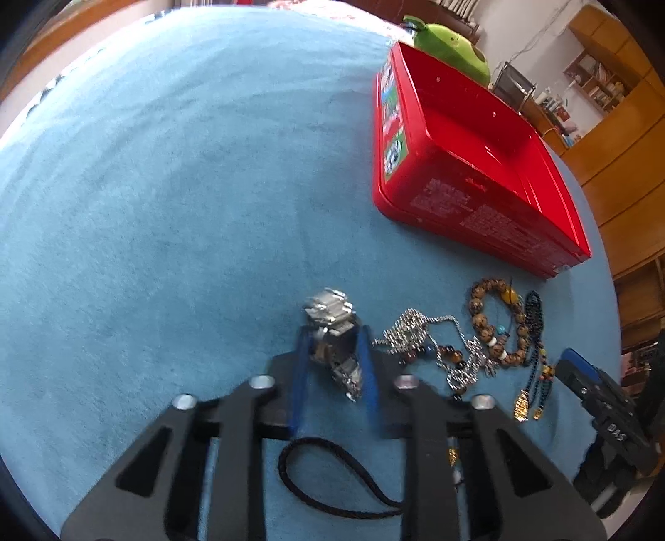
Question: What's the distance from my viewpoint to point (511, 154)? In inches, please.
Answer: 11.5 in

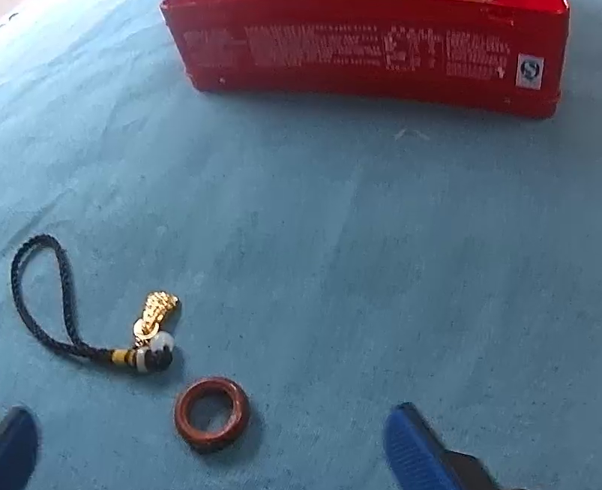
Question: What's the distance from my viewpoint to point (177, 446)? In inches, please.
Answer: 6.3 in

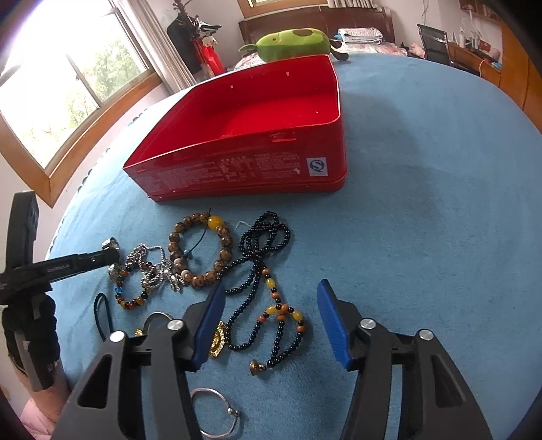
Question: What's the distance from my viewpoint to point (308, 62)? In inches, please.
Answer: 9.3 in

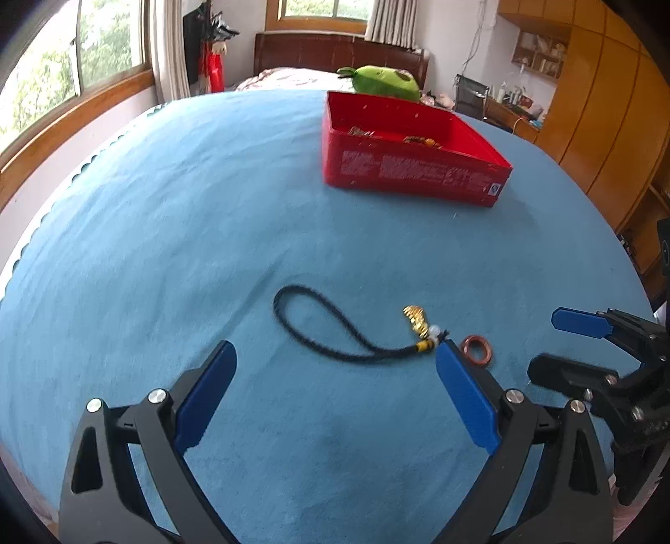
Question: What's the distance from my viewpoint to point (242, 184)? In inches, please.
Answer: 10.8 in

